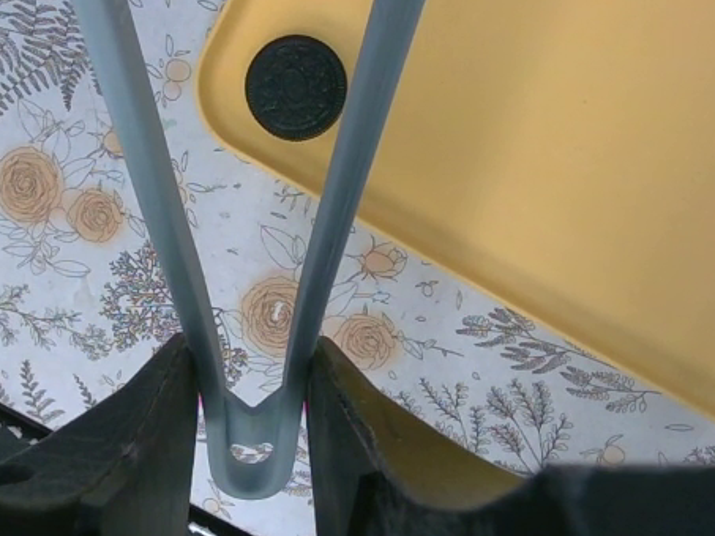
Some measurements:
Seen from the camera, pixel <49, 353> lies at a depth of 337 mm.
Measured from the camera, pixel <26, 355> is 338 mm away.
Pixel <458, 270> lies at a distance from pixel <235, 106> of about 127 mm.
